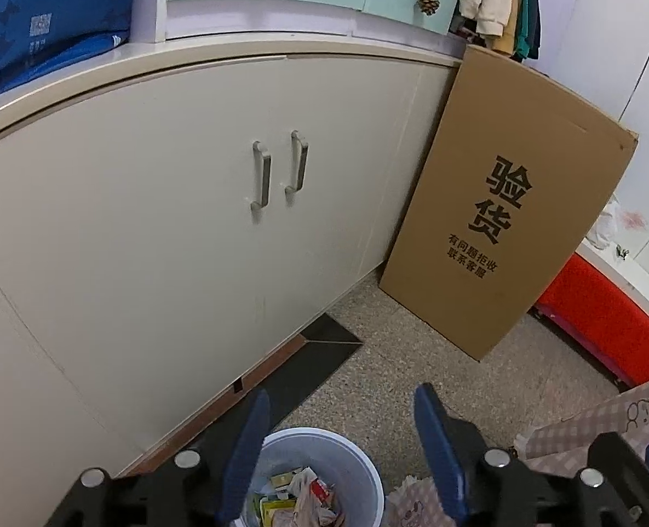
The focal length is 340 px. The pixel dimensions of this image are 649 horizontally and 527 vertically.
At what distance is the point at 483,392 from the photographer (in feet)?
2.947

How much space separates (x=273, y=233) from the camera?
55.4cm

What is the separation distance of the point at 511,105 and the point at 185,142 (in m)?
0.653

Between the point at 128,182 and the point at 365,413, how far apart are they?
0.760 m

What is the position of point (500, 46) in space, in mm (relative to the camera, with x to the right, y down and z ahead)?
(478, -637, 712)

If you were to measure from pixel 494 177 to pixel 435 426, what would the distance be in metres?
0.769

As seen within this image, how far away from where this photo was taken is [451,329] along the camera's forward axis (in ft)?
3.276

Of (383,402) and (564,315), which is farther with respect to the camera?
(564,315)

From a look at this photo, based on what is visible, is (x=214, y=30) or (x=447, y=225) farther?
(x=447, y=225)

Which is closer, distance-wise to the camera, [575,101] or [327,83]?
[327,83]

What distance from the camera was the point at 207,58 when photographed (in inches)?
11.16

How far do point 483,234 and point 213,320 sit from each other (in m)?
0.669

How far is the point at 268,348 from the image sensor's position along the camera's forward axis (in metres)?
0.796

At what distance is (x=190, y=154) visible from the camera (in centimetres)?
34.2

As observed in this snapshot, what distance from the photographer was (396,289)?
3.564 ft

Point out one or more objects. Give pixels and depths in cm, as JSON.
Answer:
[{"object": "trash bin", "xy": [309, 498], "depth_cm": 55.5}]

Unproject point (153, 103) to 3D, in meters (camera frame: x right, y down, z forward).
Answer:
(-0.163, -0.158, 0.268)

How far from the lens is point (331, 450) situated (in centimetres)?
53.2
